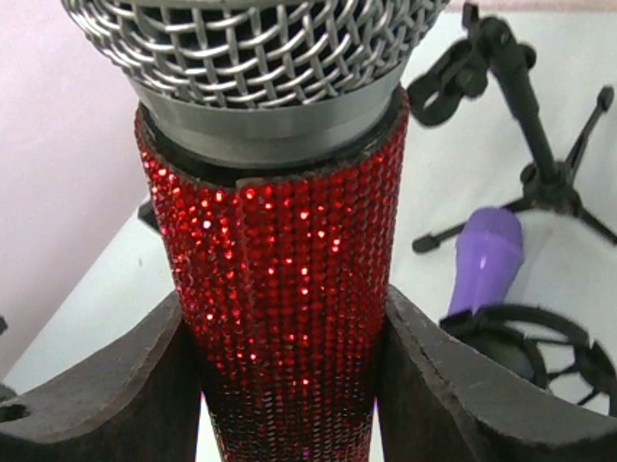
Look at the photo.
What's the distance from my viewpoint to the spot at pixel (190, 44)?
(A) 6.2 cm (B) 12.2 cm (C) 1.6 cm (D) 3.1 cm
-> A
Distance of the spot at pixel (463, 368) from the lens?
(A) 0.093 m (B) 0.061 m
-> A
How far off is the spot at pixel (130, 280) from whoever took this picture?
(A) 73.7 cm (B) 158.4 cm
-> A
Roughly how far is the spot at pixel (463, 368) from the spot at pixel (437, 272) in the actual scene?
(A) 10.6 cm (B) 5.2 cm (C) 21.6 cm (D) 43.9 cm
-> D
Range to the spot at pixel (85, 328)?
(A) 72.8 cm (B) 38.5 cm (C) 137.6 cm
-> A
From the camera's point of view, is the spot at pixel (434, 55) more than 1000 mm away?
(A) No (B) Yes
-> A
